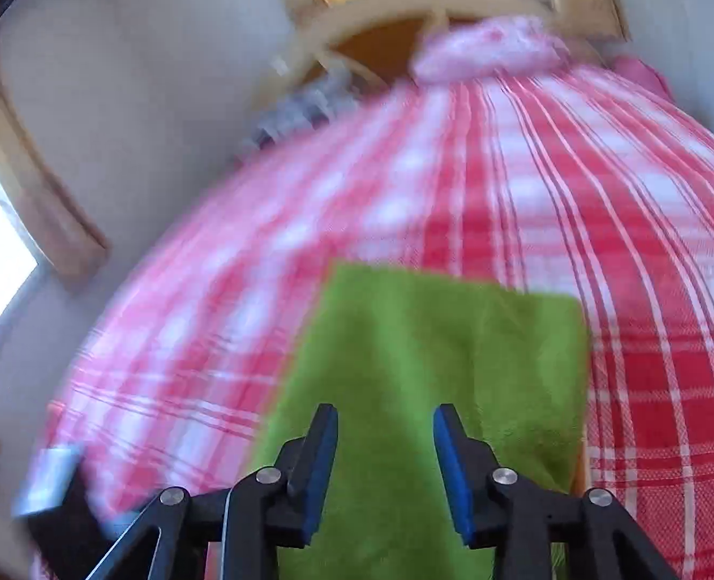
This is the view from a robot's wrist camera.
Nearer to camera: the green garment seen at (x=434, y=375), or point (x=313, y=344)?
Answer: The green garment seen at (x=434, y=375)
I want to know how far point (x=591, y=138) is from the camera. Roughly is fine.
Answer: Approx. 0.36 m
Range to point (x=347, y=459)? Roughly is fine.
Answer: Approx. 0.16 m
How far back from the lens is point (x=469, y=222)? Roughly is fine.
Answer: Approx. 0.32 m
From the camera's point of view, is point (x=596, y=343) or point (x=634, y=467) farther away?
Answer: Point (x=596, y=343)
